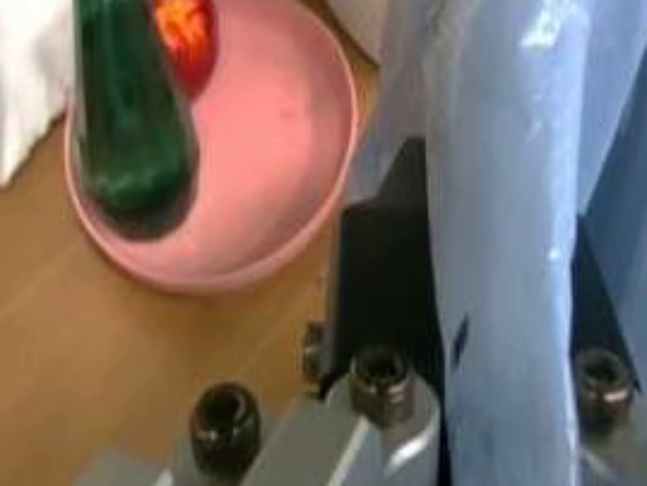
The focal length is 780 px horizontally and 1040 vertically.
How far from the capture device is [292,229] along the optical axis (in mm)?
556

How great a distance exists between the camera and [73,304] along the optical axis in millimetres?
546

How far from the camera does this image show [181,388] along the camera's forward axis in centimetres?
51.9

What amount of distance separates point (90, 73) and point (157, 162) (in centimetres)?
6.6

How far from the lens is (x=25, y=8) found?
0.535m

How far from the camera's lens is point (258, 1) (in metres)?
0.625

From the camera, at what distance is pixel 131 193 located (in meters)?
0.529

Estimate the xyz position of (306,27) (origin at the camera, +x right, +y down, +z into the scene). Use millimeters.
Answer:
(-12, -127, 611)

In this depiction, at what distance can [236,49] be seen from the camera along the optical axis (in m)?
0.622

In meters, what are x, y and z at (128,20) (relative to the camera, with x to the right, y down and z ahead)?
(-0.114, -0.099, 0.467)

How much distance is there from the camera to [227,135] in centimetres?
59.5

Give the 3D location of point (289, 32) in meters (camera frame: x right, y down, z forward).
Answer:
(-0.025, -0.126, 0.617)

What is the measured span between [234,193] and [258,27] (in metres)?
0.113

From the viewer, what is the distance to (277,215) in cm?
56.4
